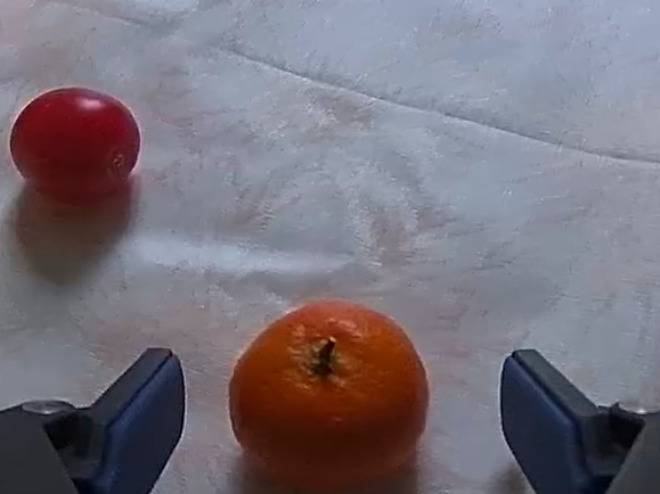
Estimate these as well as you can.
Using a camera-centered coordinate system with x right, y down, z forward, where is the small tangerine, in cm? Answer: (-0.2, 4.1, 15.5)
